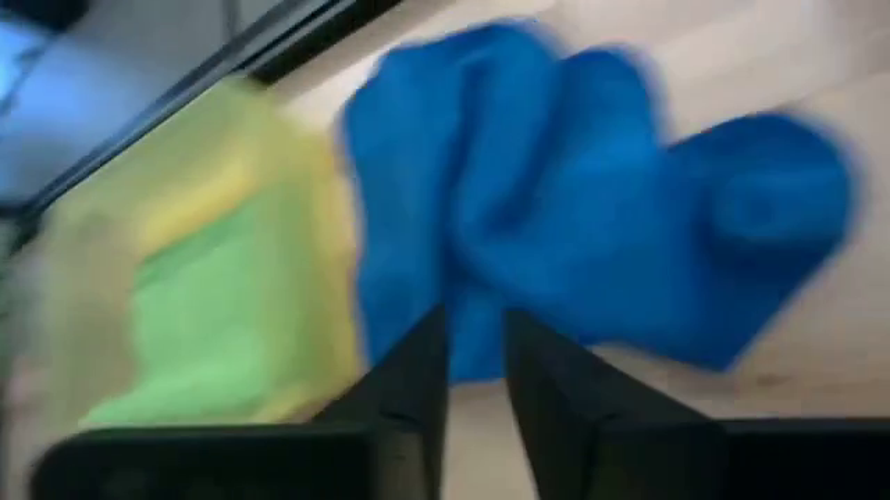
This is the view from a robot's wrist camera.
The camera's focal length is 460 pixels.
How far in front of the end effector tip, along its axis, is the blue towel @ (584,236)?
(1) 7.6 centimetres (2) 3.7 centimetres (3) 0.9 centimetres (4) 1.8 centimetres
(1) 7.6 centimetres

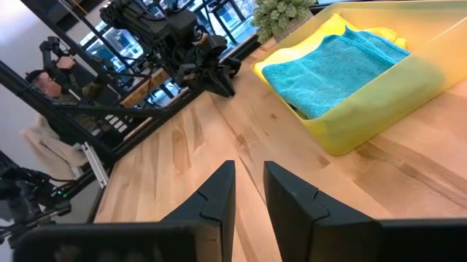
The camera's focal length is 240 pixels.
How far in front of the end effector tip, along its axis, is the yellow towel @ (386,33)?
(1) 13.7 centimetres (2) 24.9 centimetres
(2) 24.9 centimetres

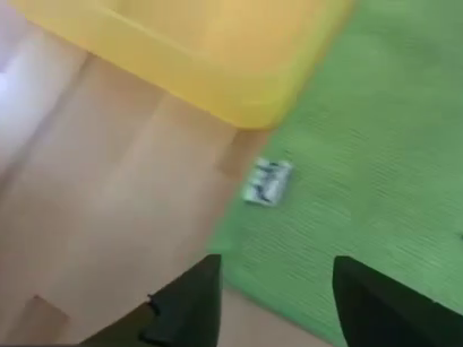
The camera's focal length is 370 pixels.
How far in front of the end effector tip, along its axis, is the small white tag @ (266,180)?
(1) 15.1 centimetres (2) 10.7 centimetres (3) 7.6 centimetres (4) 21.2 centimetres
(3) 7.6 centimetres

